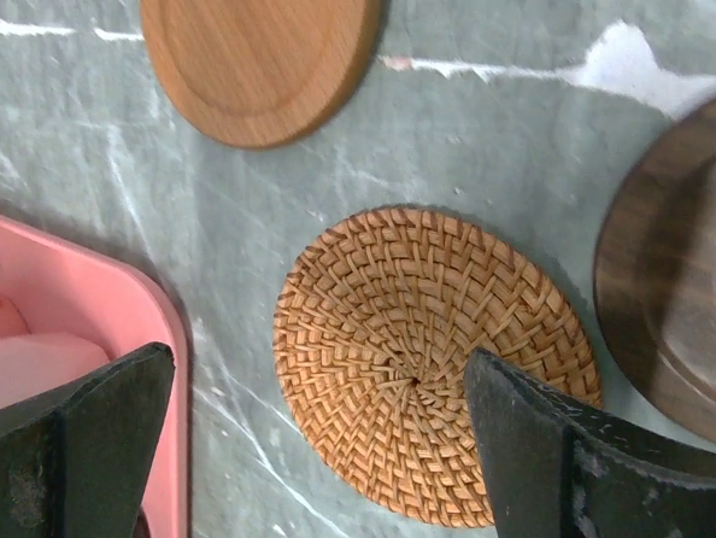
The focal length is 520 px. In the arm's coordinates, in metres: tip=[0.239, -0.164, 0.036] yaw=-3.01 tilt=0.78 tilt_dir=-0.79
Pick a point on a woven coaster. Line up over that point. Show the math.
Woven coaster: pixel (436, 362)
Where the gripper would land: (357, 328)
Offset right in the picture ≈ 0.027 m
Offset up in the picture ≈ -0.006 m
Picture right, in the arm's axes = (cos(yaw), sin(yaw)) = (cos(-3.01), sin(-3.01)) = (-0.991, -0.131)
Picture up, in the arm's axes = (-sin(yaw), cos(yaw)) = (0.131, -0.991)
Move = offset right · picture right + offset up · picture up = 0.027 · (-0.991, -0.131) + (-0.006) · (0.131, -0.991) = (-0.028, 0.002) m
Target = tip + move = (0.239, -0.164) + (-0.028, 0.002) = (0.211, -0.162) m
Distance to move = √((-0.028)² + 0.002²) = 0.028 m
Lined up to begin with (within 0.02 m)? 0.028 ≥ 0.02, so no
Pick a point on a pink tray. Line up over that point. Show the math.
Pink tray: pixel (117, 290)
Where the gripper would land: (357, 328)
Offset right in the picture ≈ -0.125 m
Offset up in the picture ≈ -0.008 m, ignoring height (the point only appears above the landing spot because of the viewpoint)
Picture right, in the arm's axes = (cos(yaw), sin(yaw)) = (cos(-3.01), sin(-3.01)) = (-0.991, -0.131)
Picture up, in the arm's axes = (-sin(yaw), cos(yaw)) = (0.131, -0.991)
Move = offset right · picture right + offset up · picture up = -0.125 · (-0.991, -0.131) + (-0.008) · (0.131, -0.991) = (0.123, 0.024) m
Target = tip + move = (0.239, -0.164) + (0.123, 0.024) = (0.362, -0.140) m
Distance to move = √(0.123² + 0.024²) = 0.125 m
Lined up to begin with (within 0.02 m)? 0.125 ≥ 0.02, so no
